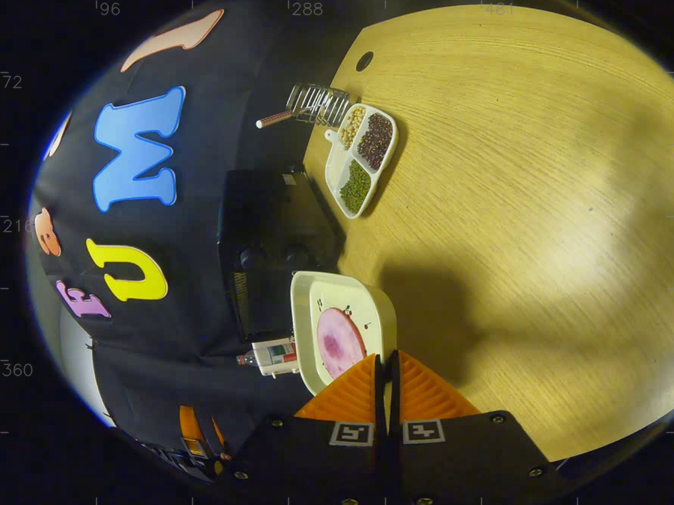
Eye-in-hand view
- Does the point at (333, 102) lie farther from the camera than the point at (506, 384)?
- Yep
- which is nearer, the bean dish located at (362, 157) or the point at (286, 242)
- The nearer one is the bean dish located at (362, 157).
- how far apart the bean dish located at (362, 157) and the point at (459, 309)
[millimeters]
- I get 238 millimetres.
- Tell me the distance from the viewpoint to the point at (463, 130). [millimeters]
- The depth is 159 millimetres.
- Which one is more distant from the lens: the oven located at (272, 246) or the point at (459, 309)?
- I'd go with the oven located at (272, 246).
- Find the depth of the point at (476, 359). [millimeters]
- It's about 160 millimetres away.
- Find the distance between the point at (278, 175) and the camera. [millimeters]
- It's roughly 467 millimetres from the lens.
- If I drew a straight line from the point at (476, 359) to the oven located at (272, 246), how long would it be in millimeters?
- ~293 millimetres
